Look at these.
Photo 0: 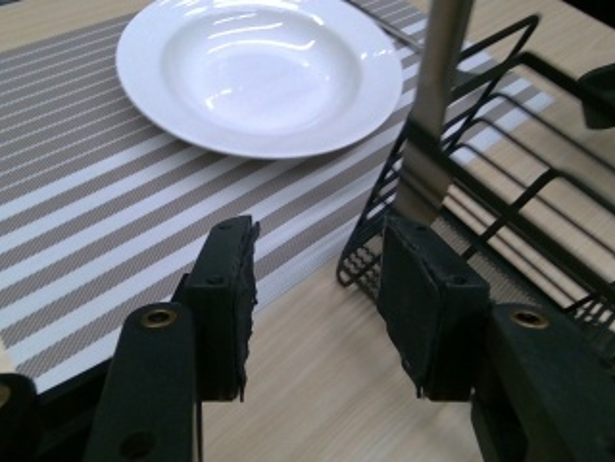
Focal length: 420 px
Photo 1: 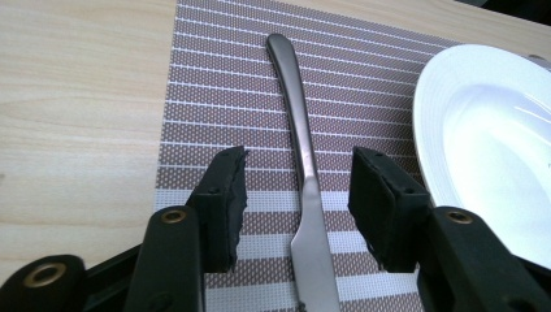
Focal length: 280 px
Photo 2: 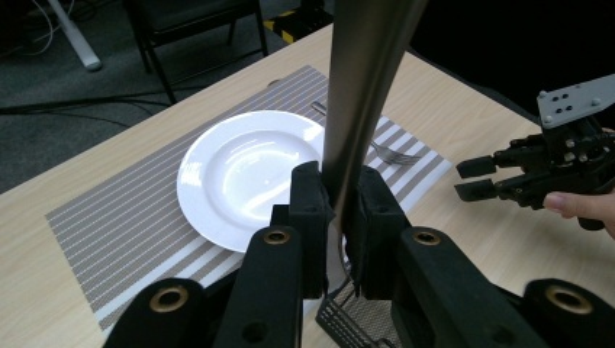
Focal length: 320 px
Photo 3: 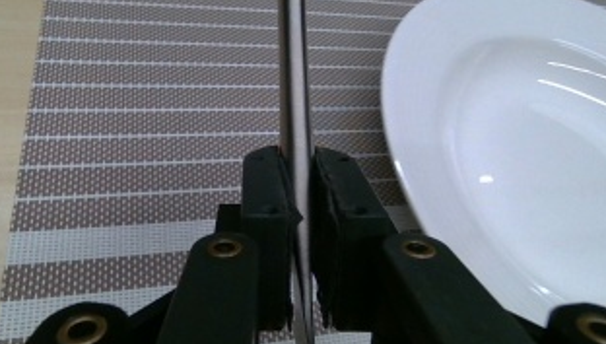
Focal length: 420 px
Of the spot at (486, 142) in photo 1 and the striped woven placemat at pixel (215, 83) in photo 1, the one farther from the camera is the spot at (486, 142) in photo 1.
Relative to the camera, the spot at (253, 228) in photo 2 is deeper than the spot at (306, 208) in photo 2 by 28.1 cm.
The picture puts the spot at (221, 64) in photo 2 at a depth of 147.4 cm.
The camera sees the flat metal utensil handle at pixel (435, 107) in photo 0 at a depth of 13.1 cm.
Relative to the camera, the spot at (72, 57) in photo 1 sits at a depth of 14.9 cm.
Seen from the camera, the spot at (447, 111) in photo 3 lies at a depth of 19.3 cm.
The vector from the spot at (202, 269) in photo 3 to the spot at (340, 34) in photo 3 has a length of 18.7 cm.
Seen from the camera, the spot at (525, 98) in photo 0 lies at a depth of 38.2 cm.
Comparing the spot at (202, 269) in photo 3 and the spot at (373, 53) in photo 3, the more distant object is the spot at (373, 53) in photo 3.
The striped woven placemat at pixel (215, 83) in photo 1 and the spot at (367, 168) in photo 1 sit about 11.3 cm from each other.
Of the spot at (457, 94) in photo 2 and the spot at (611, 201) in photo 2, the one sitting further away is the spot at (457, 94) in photo 2.
